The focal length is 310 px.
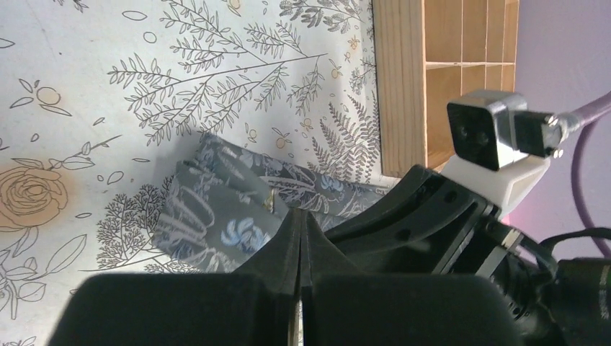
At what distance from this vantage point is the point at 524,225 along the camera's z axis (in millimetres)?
673

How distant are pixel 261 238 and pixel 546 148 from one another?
0.511 feet

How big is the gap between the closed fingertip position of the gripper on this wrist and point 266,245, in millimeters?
53

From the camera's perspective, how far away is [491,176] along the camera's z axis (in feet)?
0.596

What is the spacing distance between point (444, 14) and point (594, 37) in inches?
15.55

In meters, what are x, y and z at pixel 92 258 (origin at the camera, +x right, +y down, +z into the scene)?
(-0.105, 0.040, 0.150)

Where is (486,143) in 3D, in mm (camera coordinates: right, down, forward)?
(105, -19, 180)

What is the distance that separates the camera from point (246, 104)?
207 mm

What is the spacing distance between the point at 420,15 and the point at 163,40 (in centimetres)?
22.3

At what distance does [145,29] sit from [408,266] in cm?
19.0

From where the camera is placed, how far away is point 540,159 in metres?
0.174

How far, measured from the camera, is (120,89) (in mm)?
152

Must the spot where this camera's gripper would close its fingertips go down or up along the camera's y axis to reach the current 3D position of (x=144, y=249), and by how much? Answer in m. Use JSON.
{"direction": "down", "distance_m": 0.021}

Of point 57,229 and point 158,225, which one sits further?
point 158,225

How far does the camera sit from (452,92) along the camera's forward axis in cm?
38.0

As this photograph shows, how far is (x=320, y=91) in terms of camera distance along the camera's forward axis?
0.261m

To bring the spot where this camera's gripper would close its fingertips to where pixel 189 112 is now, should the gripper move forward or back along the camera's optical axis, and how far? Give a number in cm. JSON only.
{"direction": "forward", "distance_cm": 3.0}

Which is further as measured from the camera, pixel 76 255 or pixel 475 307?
pixel 76 255

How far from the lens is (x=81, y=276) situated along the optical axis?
147 mm

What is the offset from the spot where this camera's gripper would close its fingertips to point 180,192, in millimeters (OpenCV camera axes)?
(-60, -11, 3)

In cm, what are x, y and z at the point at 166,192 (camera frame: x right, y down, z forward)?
(-7.9, 0.9, 17.4)

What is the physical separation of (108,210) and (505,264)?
0.739ft

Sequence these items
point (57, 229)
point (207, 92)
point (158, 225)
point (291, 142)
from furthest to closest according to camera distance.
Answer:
point (291, 142) > point (207, 92) > point (158, 225) > point (57, 229)

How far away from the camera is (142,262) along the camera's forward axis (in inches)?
6.57

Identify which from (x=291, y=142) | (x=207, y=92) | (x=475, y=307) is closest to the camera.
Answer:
(x=475, y=307)

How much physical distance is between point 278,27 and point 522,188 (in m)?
0.188

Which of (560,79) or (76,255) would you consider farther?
(560,79)
